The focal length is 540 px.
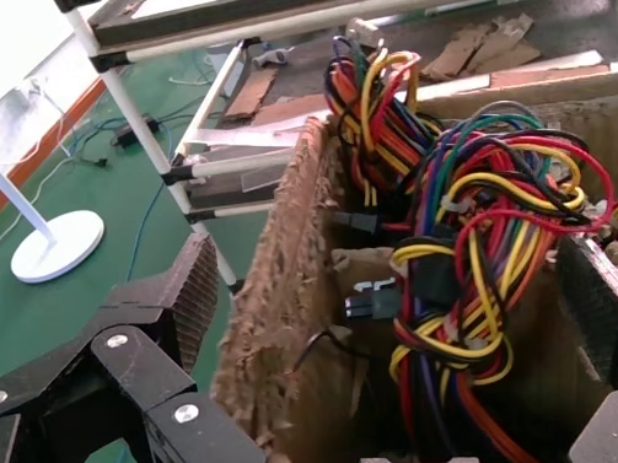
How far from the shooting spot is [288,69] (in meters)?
1.584

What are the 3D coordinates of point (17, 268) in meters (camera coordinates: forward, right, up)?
(2.138, -1.112, -0.141)

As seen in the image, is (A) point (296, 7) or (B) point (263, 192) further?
(B) point (263, 192)

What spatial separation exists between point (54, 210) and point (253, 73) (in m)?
1.306

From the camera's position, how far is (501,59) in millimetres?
1245

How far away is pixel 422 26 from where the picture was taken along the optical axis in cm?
149.2

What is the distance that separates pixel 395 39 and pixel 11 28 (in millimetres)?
2160

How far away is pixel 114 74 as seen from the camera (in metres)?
1.059

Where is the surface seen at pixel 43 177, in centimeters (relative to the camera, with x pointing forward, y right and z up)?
(271.0, -129.2, 26.6)

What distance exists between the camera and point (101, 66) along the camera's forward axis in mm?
1012

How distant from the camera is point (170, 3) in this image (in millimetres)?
971

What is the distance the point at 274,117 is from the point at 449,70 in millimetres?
448

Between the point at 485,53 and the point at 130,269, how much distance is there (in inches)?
55.09

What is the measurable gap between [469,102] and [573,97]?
42 mm

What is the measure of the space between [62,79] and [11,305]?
4.940 feet

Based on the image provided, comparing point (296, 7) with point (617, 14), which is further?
point (617, 14)

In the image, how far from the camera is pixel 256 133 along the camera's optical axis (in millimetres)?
1299

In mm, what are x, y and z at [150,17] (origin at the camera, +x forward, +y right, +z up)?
(947, -275, 374)

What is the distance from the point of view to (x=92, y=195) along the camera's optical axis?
243.8 centimetres

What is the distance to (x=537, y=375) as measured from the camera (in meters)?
0.200
